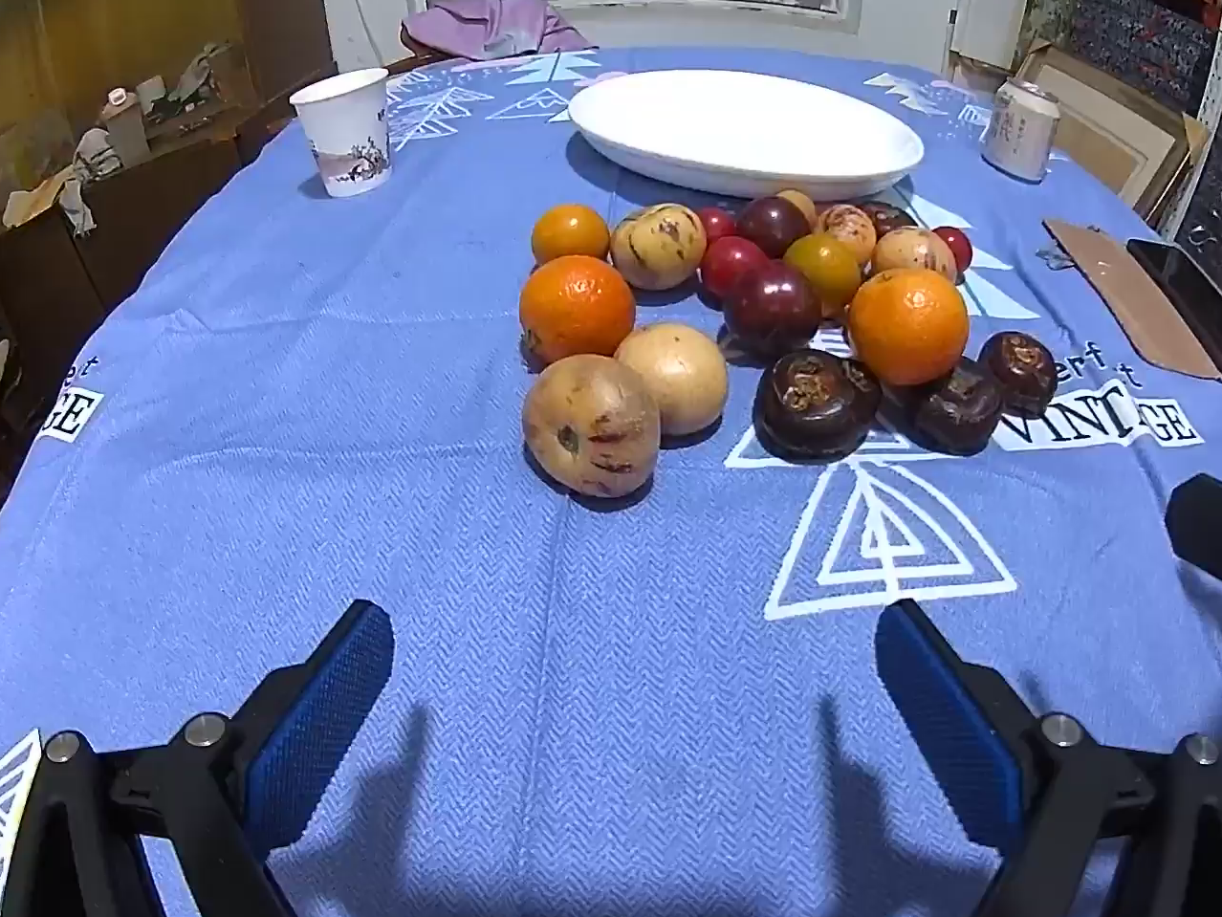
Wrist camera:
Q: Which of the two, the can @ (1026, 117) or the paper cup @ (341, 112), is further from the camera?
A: can
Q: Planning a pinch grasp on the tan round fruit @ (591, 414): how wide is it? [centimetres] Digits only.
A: 4.4
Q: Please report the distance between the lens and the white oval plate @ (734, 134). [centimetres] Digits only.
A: 40.6
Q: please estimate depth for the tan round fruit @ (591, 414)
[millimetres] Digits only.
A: 172
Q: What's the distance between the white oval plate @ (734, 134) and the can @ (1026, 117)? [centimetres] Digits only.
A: 27.6
